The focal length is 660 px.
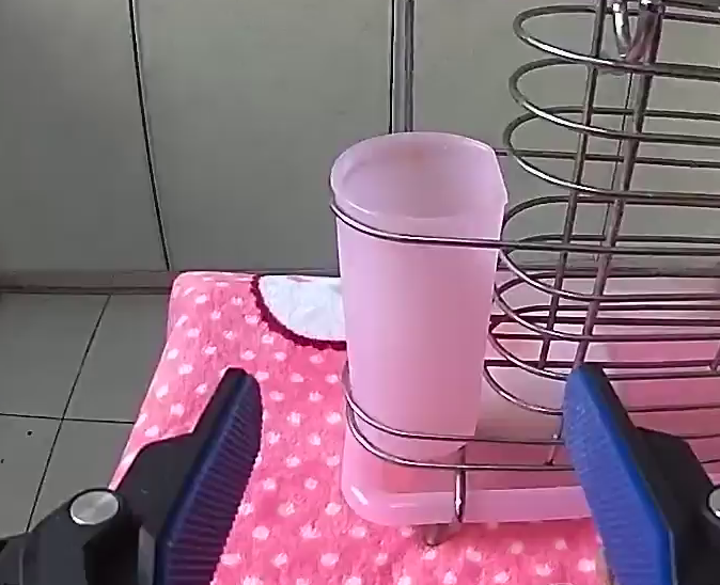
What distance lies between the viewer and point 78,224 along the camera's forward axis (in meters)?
1.093

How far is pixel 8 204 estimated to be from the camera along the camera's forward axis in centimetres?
106.1

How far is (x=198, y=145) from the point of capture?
1.011 meters

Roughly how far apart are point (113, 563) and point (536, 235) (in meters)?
1.137

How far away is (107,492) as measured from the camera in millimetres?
81

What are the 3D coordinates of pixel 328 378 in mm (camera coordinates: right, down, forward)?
(-18, 48, 362)

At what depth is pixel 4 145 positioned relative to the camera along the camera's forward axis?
3.244 feet

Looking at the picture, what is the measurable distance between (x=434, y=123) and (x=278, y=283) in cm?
66.1

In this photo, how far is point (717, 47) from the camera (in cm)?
91.9

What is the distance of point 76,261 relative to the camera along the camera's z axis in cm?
114.1

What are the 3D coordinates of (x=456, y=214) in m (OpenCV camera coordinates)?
(0.030, -0.024, 0.200)

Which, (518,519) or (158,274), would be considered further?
(158,274)

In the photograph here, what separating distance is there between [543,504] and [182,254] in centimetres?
97.4

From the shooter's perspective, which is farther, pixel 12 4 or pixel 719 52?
pixel 719 52

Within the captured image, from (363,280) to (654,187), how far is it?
102.5 centimetres

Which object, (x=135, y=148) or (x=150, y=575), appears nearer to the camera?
(x=150, y=575)

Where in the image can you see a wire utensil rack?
(691,217)

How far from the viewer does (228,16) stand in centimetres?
88.6
